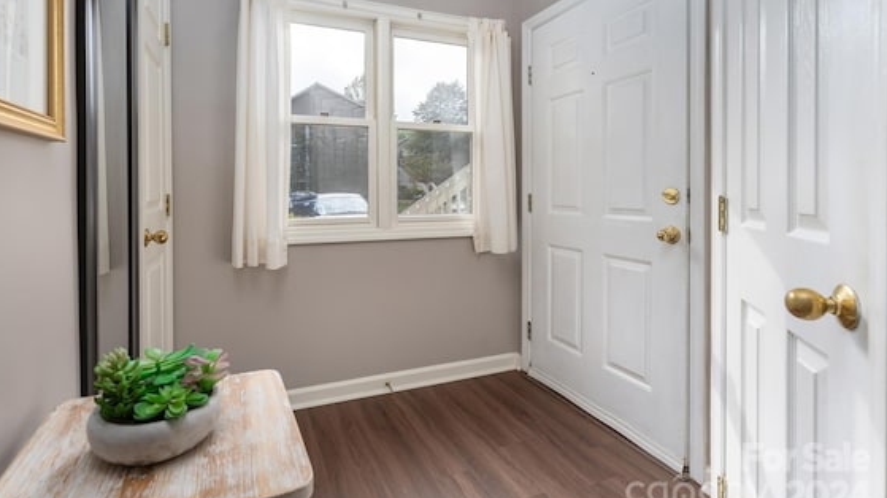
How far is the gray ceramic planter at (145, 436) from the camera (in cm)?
56.1
